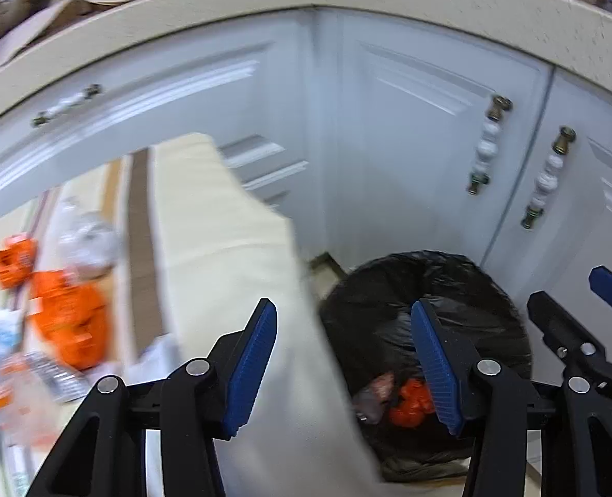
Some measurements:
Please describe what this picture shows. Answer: The picture shows a robotic gripper with blue-padded fingers in front of a cream striped tablecloth strewn with crumpled orange and clear items, with an open black plastic bag beside it and pale cabinets behind.
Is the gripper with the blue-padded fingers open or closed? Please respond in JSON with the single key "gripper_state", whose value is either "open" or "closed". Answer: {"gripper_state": "open"}
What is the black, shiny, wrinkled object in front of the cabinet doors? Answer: A black plastic bag, open at the top
What distance separates the black bag at (466, 291) from the camera? Round it. Use a full sentence. Answer: From the lens, the black bag at (466, 291) is about 40 cm away.
